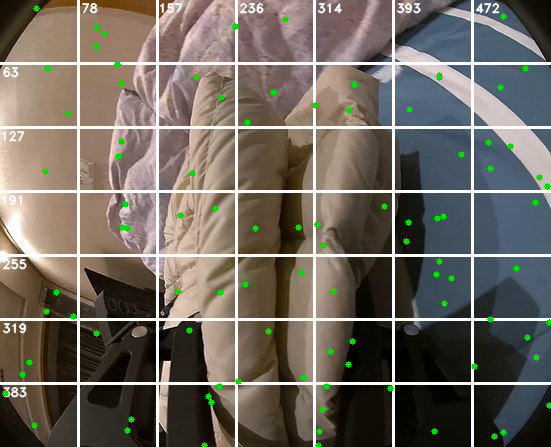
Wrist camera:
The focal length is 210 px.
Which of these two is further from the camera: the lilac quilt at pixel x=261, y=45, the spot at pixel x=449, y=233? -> the lilac quilt at pixel x=261, y=45
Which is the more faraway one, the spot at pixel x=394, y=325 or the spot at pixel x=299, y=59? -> the spot at pixel x=299, y=59
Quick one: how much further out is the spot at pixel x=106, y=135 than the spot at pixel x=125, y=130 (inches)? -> 3 in
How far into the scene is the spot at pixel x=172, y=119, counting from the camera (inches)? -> 13 in
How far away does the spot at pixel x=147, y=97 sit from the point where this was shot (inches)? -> 12 in
